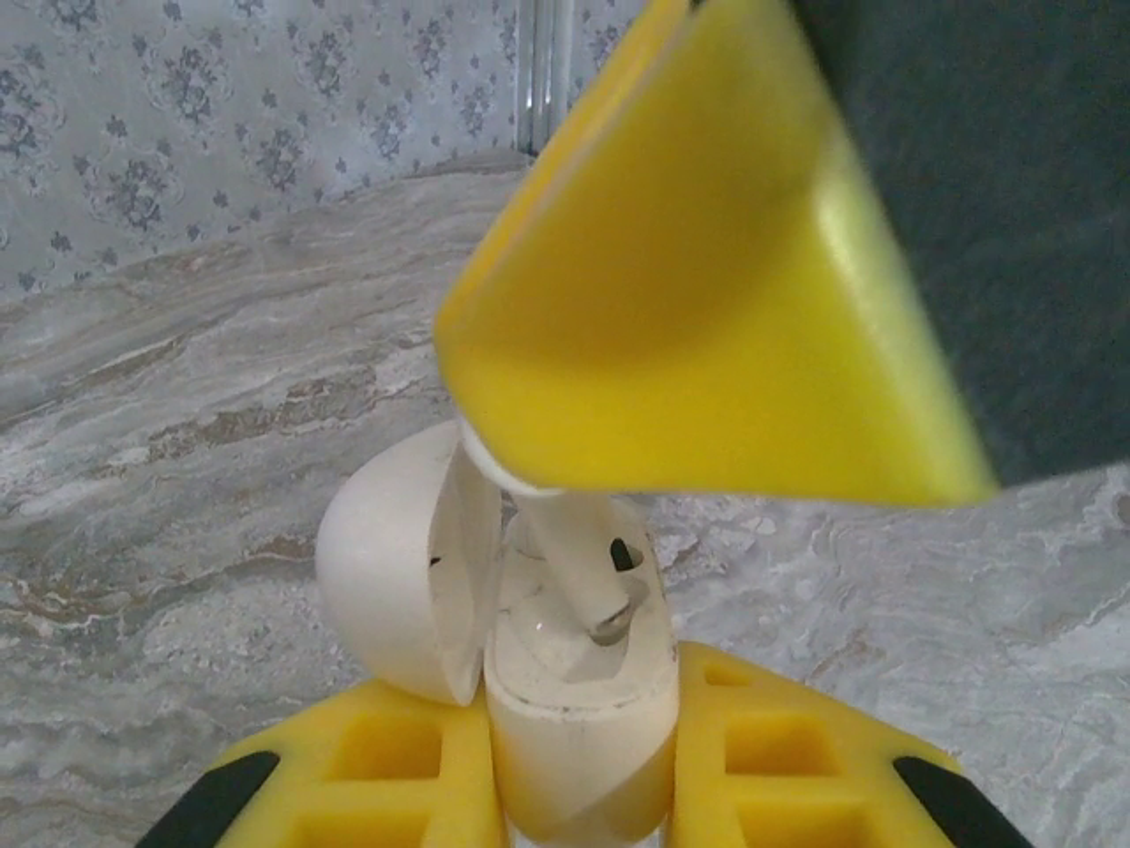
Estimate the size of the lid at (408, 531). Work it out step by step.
Real size ≈ 2.8 cm
Edges: (402, 687), (412, 436)
Apparent size = sqrt((412 - 402)^2 + (687 - 436)^2) = 251 px
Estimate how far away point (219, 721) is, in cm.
23.6
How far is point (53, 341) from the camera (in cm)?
40.1
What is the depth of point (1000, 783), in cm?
23.9
